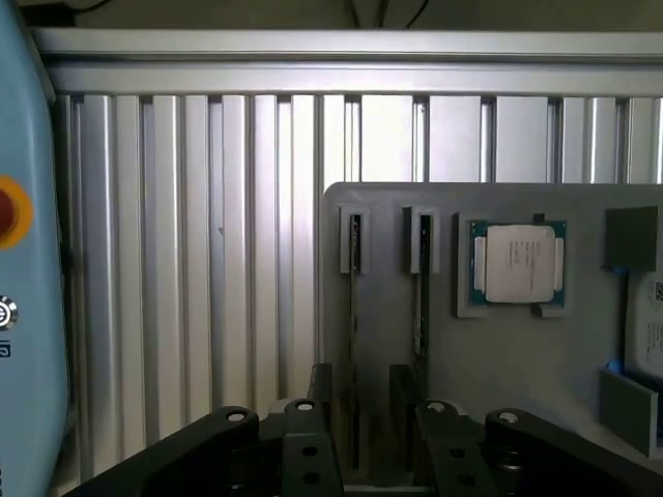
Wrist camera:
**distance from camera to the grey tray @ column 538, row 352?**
9.3 inches

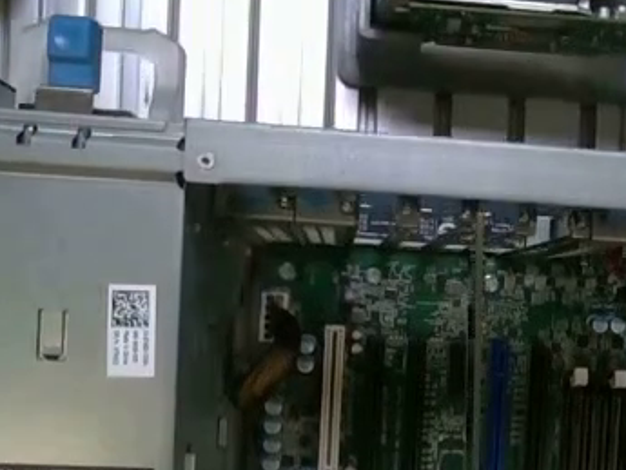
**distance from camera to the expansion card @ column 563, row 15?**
11.8 inches

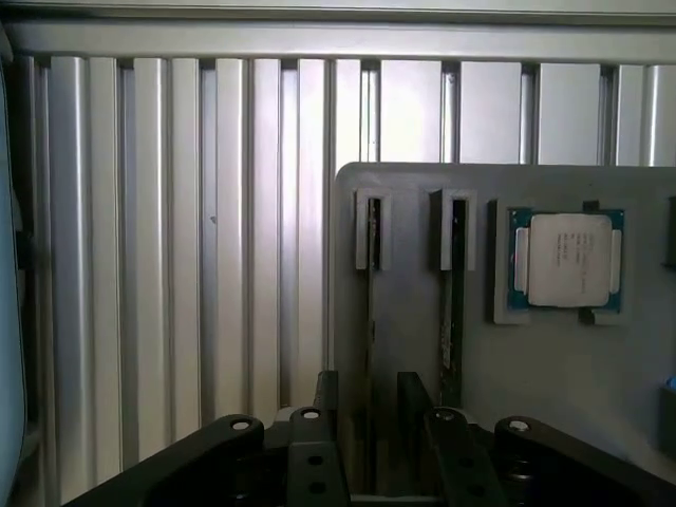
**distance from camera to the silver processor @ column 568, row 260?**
7.4 inches

